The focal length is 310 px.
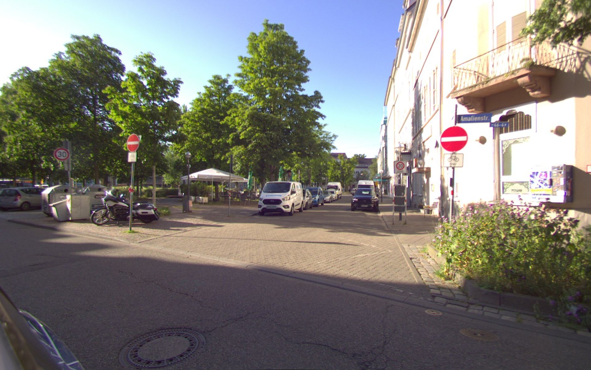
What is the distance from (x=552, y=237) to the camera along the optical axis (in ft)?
13.6

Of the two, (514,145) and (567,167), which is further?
(514,145)

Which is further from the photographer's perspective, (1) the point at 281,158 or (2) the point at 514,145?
(1) the point at 281,158

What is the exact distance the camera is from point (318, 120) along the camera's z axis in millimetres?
27769

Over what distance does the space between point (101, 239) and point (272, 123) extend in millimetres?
17620

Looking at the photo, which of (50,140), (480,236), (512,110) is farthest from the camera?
(50,140)

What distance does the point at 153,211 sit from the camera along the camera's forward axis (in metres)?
12.3

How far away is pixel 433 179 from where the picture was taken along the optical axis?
58.1ft

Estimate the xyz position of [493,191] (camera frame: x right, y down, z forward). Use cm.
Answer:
(706, 24, 1068)

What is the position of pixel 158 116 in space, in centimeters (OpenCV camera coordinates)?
(-601, -299, 1395)

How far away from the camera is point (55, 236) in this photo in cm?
935

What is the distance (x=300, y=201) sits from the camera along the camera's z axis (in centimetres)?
1992

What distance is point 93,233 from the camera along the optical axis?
9870 millimetres

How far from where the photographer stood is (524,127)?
984 cm

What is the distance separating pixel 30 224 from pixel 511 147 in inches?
751

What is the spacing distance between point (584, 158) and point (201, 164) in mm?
41894

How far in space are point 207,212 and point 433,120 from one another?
13631mm

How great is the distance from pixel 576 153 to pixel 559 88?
191 cm

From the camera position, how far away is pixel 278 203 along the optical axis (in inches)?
654

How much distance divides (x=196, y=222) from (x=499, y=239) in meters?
10.9

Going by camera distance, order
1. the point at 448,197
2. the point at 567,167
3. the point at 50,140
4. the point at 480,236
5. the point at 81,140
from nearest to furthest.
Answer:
the point at 480,236 < the point at 567,167 < the point at 448,197 < the point at 81,140 < the point at 50,140

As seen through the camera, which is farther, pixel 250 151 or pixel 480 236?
pixel 250 151

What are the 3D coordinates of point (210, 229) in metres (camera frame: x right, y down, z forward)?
(-2.85, 1.56, 10.87)
